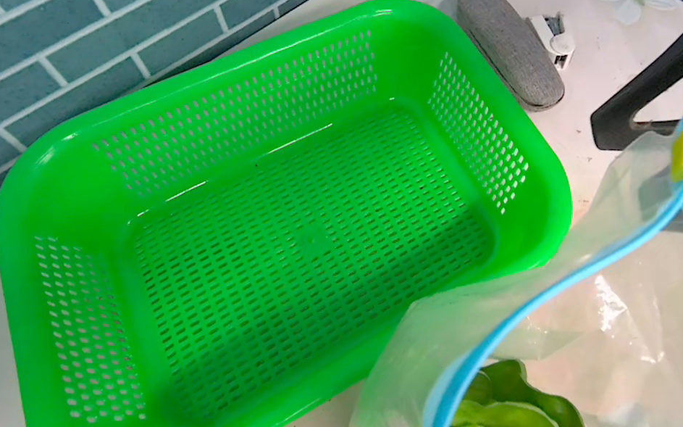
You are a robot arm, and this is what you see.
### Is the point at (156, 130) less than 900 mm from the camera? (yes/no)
yes

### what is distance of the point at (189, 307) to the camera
Its depth is about 43.7 cm.

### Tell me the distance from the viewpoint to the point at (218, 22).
I'd estimate 52.6 cm.

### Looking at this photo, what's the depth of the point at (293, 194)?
It's roughly 46.2 cm from the lens.

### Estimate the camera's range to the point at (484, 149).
It's 40.5 cm away.

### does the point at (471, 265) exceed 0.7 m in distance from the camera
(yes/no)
no

